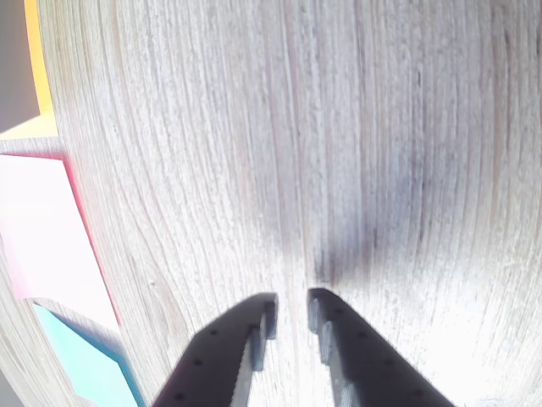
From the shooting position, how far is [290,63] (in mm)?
94

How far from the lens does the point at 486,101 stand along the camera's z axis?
80 mm

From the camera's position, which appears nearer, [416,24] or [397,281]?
[416,24]

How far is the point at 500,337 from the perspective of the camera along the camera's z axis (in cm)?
10.5

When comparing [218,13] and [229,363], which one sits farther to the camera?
[218,13]

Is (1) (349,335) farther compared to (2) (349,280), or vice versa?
(2) (349,280)

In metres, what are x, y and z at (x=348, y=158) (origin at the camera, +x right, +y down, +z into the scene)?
(0.040, -0.022, 0.099)

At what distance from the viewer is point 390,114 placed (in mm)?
90

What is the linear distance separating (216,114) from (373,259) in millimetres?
113

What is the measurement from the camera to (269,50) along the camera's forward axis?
9.5cm

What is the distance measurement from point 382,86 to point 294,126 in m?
0.04

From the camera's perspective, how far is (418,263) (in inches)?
4.12

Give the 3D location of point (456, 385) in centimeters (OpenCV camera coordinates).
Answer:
(11.2, 10.6, 11.8)

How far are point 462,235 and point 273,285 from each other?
10.0cm

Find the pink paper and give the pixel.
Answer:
(42, 236)

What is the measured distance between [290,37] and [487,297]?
0.507 ft

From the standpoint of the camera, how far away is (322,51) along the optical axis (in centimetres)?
9.0

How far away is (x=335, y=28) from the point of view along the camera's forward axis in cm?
8.6
